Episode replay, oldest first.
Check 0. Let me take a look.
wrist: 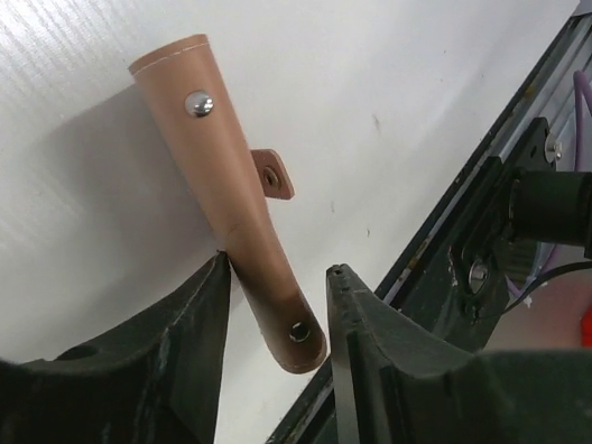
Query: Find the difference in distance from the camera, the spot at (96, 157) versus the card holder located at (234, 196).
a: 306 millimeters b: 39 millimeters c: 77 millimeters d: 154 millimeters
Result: b
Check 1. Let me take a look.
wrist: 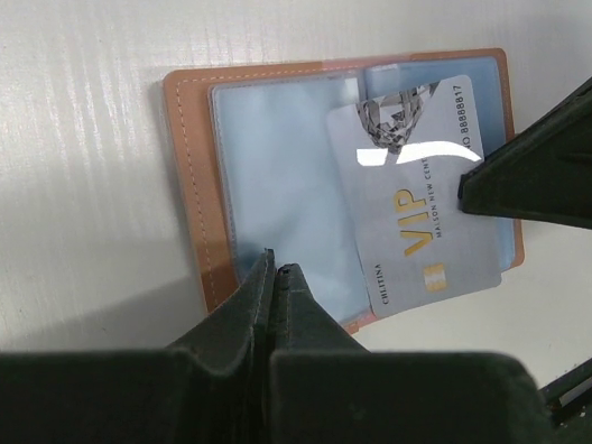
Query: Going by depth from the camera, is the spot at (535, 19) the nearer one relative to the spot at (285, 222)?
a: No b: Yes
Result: a
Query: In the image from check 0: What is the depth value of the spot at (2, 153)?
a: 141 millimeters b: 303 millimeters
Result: a
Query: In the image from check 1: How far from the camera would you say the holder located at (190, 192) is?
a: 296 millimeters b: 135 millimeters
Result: b
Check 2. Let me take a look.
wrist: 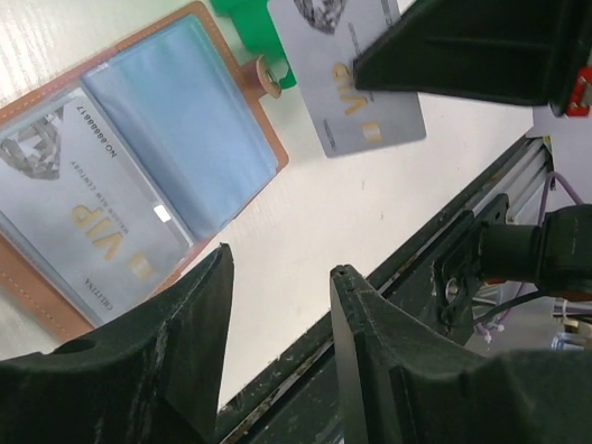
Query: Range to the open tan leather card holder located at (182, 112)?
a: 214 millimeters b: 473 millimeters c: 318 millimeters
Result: a
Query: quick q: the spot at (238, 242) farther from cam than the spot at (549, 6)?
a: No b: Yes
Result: b
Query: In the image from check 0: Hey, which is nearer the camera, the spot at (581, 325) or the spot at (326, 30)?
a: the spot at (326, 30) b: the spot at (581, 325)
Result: a
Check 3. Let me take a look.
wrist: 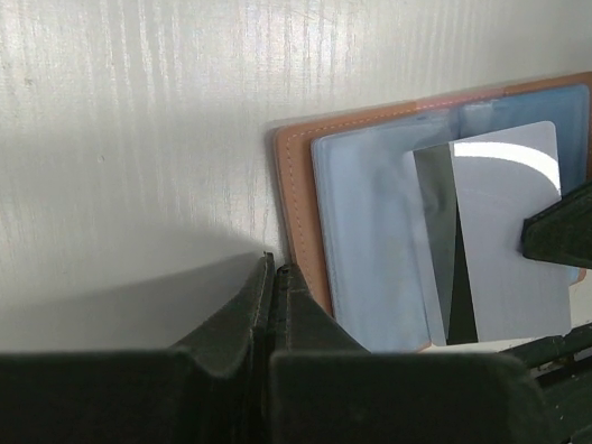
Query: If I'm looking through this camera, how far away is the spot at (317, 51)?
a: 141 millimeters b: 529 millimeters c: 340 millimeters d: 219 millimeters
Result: a
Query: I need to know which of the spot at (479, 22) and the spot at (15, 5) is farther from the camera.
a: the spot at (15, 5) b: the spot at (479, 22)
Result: b
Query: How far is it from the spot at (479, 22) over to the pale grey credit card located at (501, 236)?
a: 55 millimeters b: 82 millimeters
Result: b
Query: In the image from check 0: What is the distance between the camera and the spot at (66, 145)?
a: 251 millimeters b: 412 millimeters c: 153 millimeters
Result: c
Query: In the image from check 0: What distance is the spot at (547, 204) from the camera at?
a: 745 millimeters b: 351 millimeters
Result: b
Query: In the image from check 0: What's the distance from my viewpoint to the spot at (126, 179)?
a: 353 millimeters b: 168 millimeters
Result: b
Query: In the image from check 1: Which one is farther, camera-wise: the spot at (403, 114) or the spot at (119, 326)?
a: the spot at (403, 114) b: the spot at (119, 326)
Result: a
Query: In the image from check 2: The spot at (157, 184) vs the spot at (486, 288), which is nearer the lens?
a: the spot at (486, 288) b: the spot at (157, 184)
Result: b
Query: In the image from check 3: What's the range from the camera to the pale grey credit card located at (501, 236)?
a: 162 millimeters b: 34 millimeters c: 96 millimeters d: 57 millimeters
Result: a
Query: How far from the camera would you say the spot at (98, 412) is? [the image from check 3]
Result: 31 millimeters
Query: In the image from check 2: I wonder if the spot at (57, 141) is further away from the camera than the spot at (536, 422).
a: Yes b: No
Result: a
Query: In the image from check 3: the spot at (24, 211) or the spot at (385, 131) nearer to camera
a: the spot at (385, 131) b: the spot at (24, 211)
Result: b
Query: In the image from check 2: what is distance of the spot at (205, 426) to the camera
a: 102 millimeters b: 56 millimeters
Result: a
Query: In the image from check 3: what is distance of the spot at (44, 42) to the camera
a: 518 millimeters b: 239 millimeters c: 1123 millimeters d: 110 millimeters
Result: d
